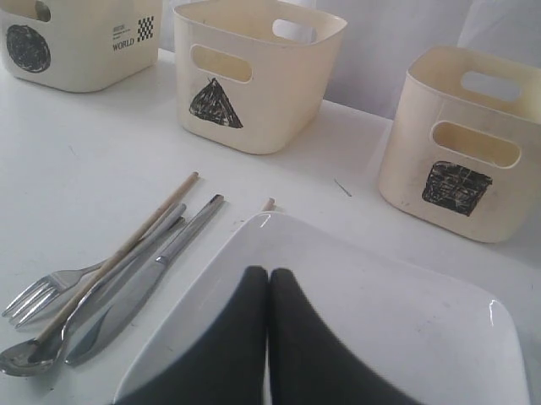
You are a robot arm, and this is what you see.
distance camera the plate seen at (380, 321)
Use m.
Answer:
approximately 0.339 metres
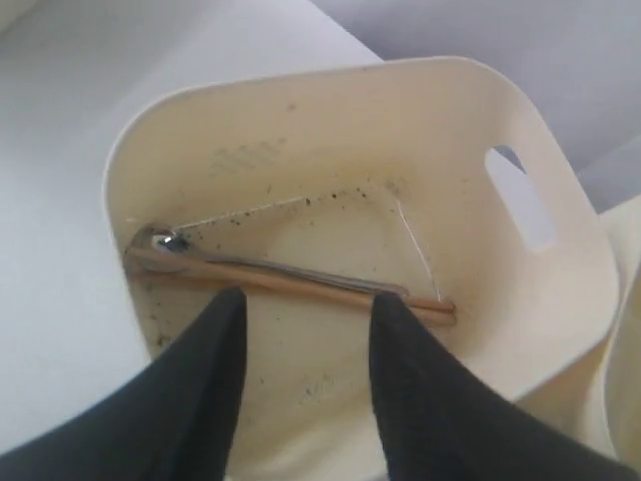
distance camera the steel spoon seen at (171, 241)
Use m.
Answer:
approximately 0.341 metres
